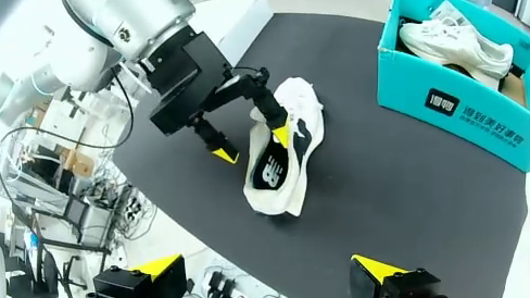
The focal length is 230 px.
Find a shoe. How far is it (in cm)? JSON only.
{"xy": [275, 185], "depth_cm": 38.7}
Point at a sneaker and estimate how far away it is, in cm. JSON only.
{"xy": [444, 41], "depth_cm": 31.3}
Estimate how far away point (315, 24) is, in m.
0.551
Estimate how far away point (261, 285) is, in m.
1.033
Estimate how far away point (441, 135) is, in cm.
35.3
